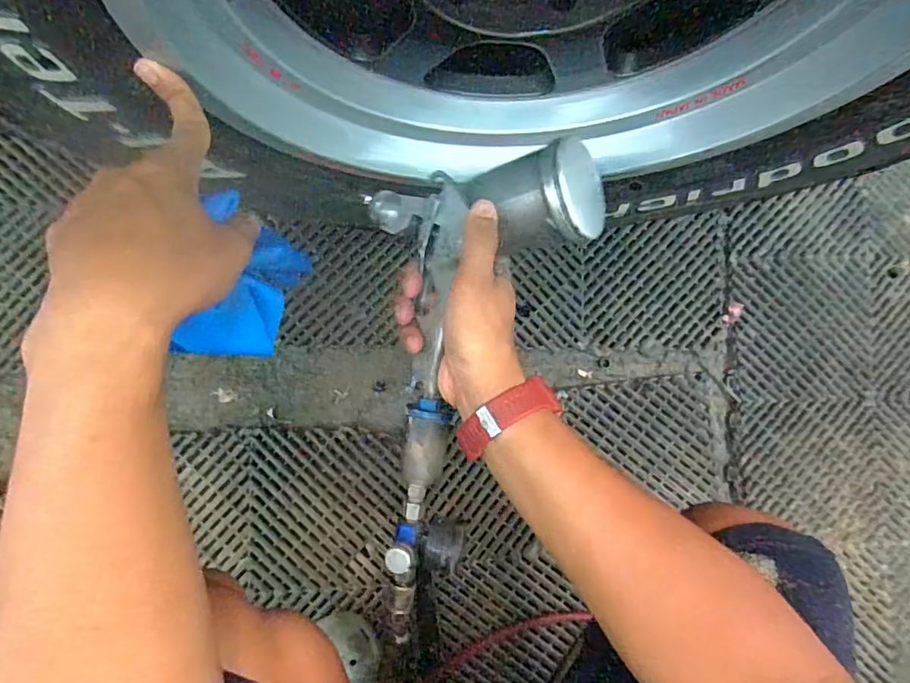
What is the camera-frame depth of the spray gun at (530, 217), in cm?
40.7
